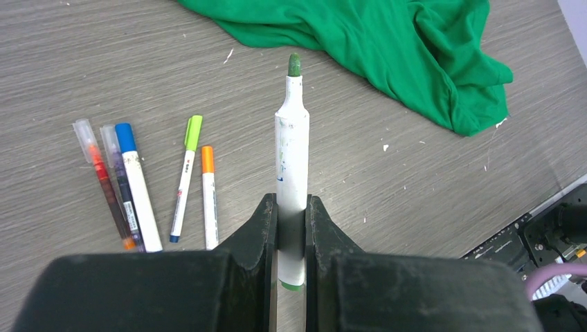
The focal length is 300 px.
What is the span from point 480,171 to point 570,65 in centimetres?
33.5

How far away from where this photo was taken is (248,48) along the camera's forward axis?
1.232 ft

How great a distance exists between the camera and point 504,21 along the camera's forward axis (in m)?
0.532

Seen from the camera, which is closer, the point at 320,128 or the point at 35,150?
the point at 35,150

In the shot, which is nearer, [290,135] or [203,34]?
[290,135]

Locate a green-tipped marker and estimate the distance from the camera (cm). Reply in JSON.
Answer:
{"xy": [292, 138], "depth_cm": 10.7}

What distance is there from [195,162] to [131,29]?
6.63 inches

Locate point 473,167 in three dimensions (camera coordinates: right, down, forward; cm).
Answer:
(27.9, -0.1, 46.1)

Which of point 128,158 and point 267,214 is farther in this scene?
point 128,158

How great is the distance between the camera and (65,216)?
11.51 inches

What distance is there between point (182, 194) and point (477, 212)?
1.383 feet

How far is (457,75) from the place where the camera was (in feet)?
1.408

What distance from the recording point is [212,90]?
1.163ft

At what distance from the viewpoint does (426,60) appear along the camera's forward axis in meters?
0.441

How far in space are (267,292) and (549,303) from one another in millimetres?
285

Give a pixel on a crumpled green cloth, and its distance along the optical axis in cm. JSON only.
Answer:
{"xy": [387, 48], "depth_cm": 42.2}

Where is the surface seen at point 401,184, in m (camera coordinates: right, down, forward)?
(0.150, 0.023, 0.416)

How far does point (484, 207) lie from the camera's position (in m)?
0.456

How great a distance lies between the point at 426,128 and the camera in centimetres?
44.3
